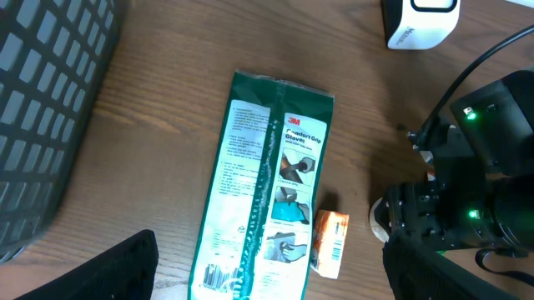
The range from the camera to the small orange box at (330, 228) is 0.321 metres.
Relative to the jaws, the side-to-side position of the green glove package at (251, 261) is 0.020 metres left.
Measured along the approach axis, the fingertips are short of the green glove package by 0.152 metres.
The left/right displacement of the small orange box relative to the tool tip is 0.074 metres right.
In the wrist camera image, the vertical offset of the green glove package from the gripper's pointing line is 0.179 metres down.
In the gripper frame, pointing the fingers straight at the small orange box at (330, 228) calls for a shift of 0.074 metres right and 0.153 metres down.
